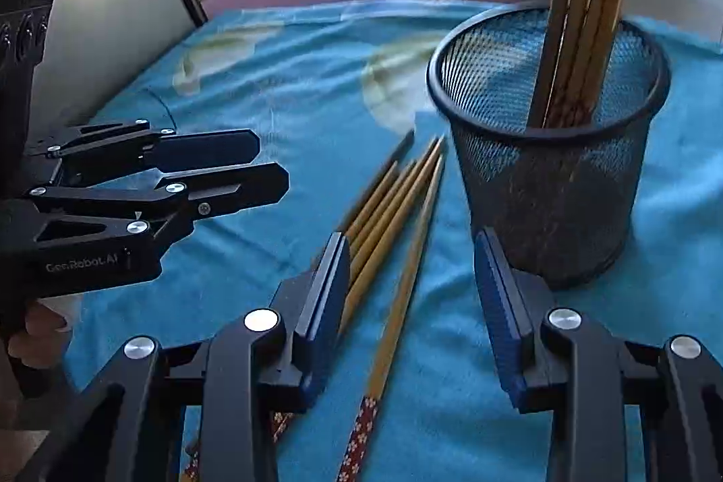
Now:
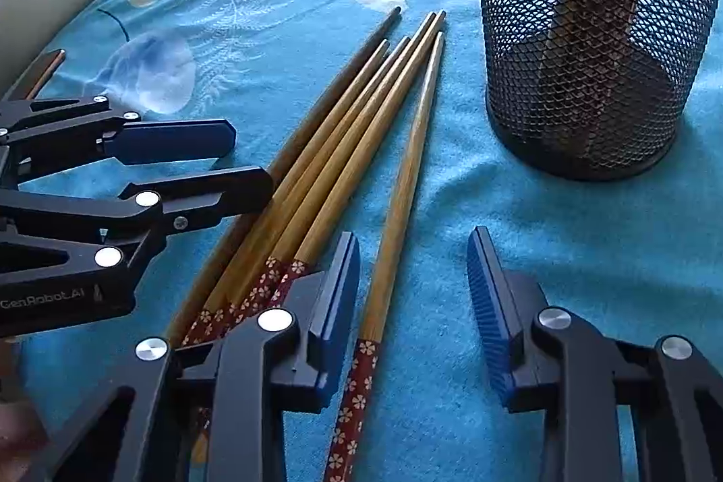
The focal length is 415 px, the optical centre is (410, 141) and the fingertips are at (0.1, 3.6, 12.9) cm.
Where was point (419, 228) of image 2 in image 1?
[413, 320]
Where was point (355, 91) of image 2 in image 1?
[370, 208]
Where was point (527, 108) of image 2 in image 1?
[500, 218]
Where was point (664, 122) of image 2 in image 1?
[612, 234]
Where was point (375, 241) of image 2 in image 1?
[379, 328]
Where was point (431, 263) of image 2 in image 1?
[424, 345]
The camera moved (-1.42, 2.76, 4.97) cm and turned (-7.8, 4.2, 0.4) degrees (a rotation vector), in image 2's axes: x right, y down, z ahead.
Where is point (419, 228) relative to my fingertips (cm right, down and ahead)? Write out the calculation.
In image 1: (413, 320)
Lens distortion: small
With the camera's turn undone = (413, 320) rotated by (7.8, -4.2, -0.4) degrees = (384, 257)
Parallax in x = 384 − 419 = -35 px
Pixels from centre = 384 − 410 = -26 px
Depth = (focal length × move right − pixels from centre × move ahead) / parallax = (415 × (-1.42) − (-26) × 4.97) / (-35) = (-589.3 − (-129.22)) / (-35) = -460.08 / (-35) = 13.1 cm
Right of the camera = (x − centre x) × depth / focal length = (419 − 410) × 13.1 / 415 = 0.3 cm
Down from the camera = (y − centre y) × depth / focal length = (228 − 141) × 13.1 / 415 = 2.7 cm
From the fingertips = (right, down, depth) − fingertips = (0.3, 2.7, 13.1) − (0.1, 3.6, 12.9) = (0.2, -0.9, 0.2) cm
Between the fingers? yes
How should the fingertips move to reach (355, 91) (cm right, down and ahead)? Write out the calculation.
In image 1: (370, 208)
Lens distortion: small
With the camera's turn undone = (370, 208) rotated by (7.8, -4.2, -0.4) degrees = (340, 152)
Parallax in y = 152 − 91 = 61 px
Pixels from centre = 152 − 141 = 11 px
Depth = (focal length × move down − pixels from centre × move ahead) / parallax = (415 × 2.76 − 11 × 4.97) / 61 = (1145.4 − 54.67) / 61 = 1090.73 / 61 = 17.9 cm
Right of the camera = (x − centre x) × depth / focal length = (355 − 410) × 17.9 / 415 = -2.4 cm
Down from the camera = (y − centre y) × depth / focal length = (91 − 141) × 17.9 / 415 = -2.2 cm
From the fingertips = (right, down, depth) − fingertips = (-2.4, -2.2, 17.9) − (0.1, 3.6, 12.9) = (-2.5, -5.8, 5.0) cm
Between the fingers? no
